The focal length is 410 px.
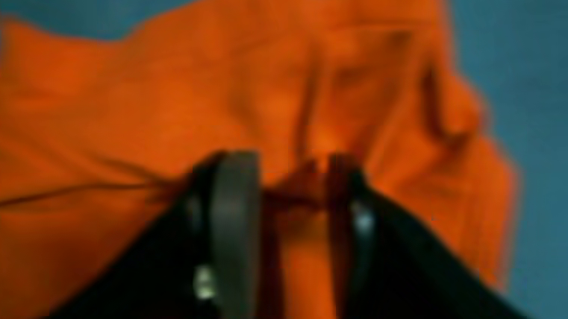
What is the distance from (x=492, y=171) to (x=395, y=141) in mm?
30

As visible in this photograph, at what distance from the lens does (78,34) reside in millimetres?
167

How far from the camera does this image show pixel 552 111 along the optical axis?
0.12 m

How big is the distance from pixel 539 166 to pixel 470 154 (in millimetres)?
25

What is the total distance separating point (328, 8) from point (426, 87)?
0.04 meters

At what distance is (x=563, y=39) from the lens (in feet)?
0.40

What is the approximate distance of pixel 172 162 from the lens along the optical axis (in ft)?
0.45

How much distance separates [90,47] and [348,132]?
0.342ft

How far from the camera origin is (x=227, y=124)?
134 mm

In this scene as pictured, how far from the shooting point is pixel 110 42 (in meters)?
0.16

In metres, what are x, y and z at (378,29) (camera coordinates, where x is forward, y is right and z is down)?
(0.126, 0.028, -0.038)

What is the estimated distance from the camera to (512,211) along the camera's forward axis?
0.12m

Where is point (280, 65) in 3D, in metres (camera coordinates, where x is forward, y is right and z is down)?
(0.130, -0.001, -0.028)

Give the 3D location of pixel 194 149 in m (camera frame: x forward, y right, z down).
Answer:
(0.136, -0.029, -0.003)

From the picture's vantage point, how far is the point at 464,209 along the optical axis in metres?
0.11

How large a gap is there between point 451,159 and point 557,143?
0.115 ft

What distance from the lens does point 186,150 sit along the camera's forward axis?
0.14 metres

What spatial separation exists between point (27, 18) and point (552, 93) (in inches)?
7.65
